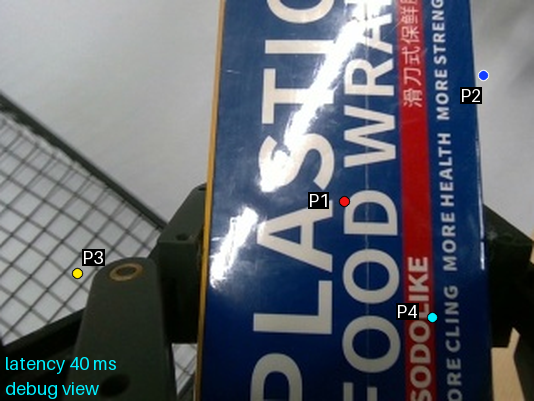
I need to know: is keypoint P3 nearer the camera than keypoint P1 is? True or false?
False

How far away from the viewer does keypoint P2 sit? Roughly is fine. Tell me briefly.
Looks like 257 mm.

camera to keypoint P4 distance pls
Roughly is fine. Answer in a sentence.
It's about 66 mm away.

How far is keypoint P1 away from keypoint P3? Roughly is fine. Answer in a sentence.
My estimate is 200 mm.

